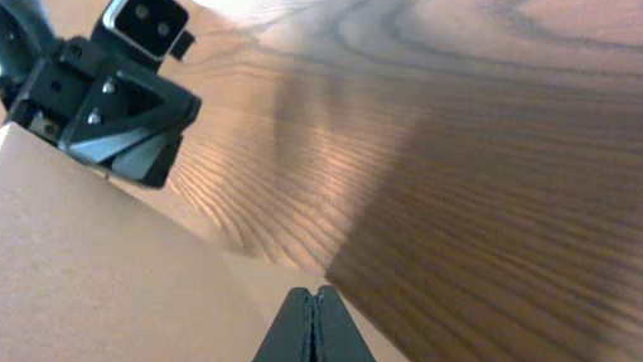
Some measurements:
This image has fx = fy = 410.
Query: camera to the spot at pixel 249,85 distance pls
Round it.
Result: 54 cm
Query: What's the distance between the spot at pixel 381,334 and the spot at pixel 208,9? Round it.
Result: 73 cm
Query: For the spot at pixel 243,131 and the spot at pixel 530,13, whose distance to the camera is larger?
Result: The spot at pixel 243,131
